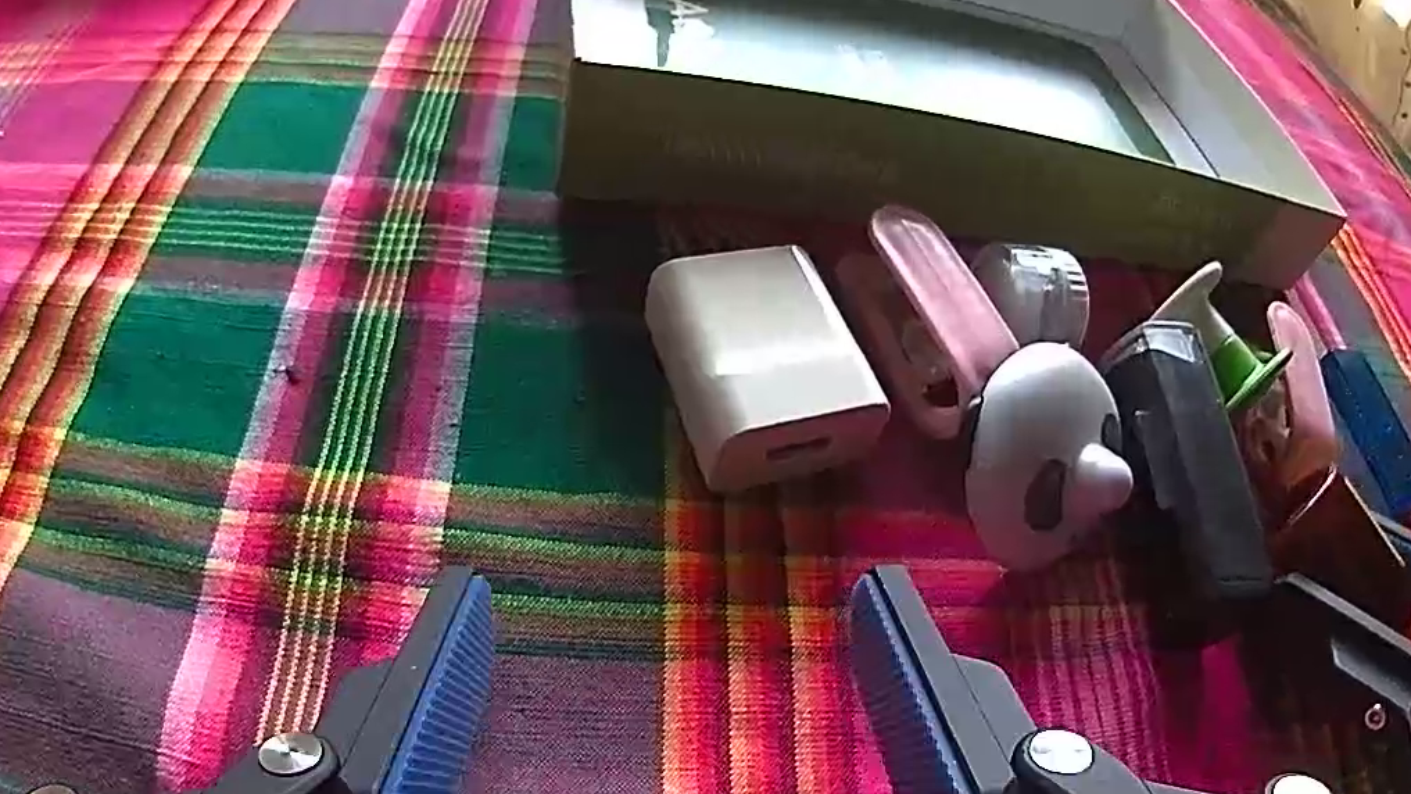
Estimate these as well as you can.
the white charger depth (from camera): 5.6 inches
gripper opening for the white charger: 1.3 inches
